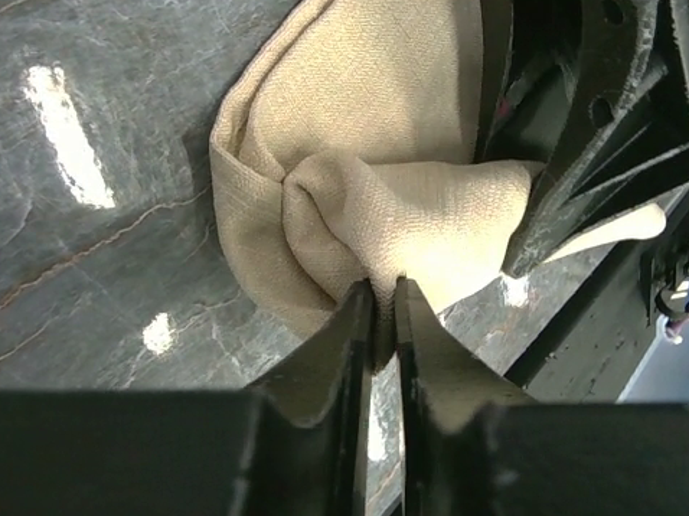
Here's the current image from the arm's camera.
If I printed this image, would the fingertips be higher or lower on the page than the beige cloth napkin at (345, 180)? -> Lower.
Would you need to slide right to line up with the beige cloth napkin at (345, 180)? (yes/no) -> no
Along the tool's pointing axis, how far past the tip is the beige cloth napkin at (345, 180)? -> About 2.6 centimeters.
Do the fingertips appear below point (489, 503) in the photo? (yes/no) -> No.
